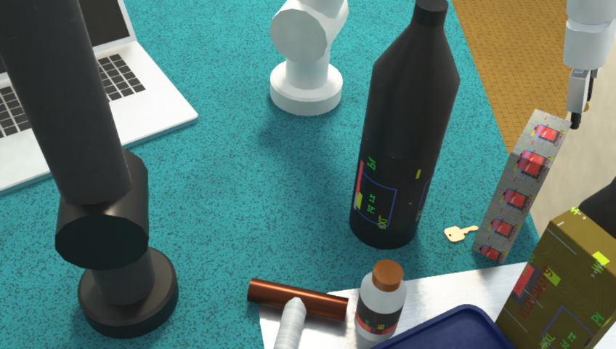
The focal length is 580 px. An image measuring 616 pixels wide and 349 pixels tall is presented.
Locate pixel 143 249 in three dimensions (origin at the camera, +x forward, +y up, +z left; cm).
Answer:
(52.7, -6.8, 14.9)

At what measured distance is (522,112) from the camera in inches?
85.57

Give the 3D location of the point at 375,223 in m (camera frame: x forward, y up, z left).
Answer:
(0.688, -0.058, -0.080)

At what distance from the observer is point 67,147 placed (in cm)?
44.5

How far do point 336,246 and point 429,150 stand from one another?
184mm

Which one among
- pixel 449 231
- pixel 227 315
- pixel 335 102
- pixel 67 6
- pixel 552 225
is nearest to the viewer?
pixel 67 6

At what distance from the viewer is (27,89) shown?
0.405 m

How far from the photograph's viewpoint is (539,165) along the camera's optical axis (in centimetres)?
59.6

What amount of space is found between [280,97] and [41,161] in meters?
0.345

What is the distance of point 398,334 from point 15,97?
64.9 centimetres

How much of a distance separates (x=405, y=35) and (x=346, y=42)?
19.79 inches

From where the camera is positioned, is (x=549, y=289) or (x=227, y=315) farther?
(x=227, y=315)

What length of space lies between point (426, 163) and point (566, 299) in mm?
189

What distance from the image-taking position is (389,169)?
0.622m

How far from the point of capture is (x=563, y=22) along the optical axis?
2.647 meters

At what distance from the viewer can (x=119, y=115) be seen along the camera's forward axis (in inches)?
33.42

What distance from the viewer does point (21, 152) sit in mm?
786

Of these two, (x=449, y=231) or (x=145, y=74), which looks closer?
(x=449, y=231)

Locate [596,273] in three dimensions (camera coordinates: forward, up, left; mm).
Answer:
(499, -85, -248)

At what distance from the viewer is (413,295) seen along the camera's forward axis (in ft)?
2.207

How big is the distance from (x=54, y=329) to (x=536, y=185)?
0.535m

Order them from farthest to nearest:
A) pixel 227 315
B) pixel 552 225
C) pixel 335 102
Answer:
pixel 335 102, pixel 227 315, pixel 552 225

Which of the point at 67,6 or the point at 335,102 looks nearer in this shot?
the point at 67,6
